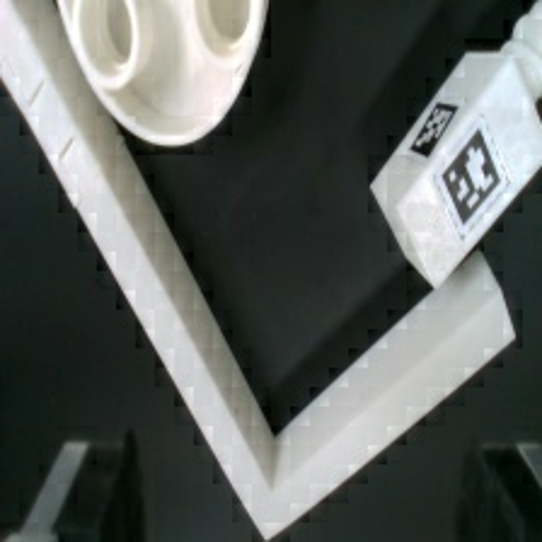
<question>i need the depth for point x=381, y=243
Measure in millimeters. Answer in JSON.</question>
<answer>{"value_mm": 234}</answer>
<question>Which is nearer to us in this shot, point x=366, y=114 or point x=364, y=339? Answer in JSON.</question>
<answer>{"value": "point x=366, y=114"}</answer>
<question>How far off is point x=264, y=37 from whoever took this picture (millimeters)? Answer in JSON.</question>
<answer>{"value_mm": 207}</answer>
<question>In this picture, how far from the camera is point x=122, y=173 (millimeters)? Answer in JSON.</question>
<answer>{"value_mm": 216}</answer>
